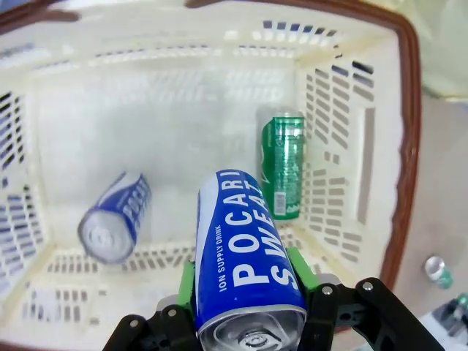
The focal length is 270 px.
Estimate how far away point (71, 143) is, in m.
0.295
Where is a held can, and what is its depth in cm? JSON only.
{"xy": [241, 249], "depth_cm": 11.5}
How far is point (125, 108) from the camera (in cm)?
29.9
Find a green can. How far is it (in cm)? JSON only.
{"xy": [284, 167], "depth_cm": 31.0}
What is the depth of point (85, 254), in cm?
31.2
